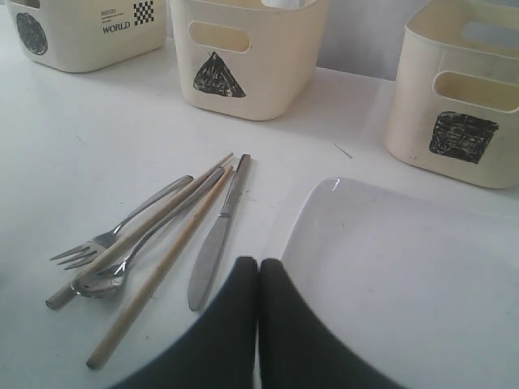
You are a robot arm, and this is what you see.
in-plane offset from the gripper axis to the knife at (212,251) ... left: 39 mm / down: 115 mm
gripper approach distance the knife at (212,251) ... 211 mm
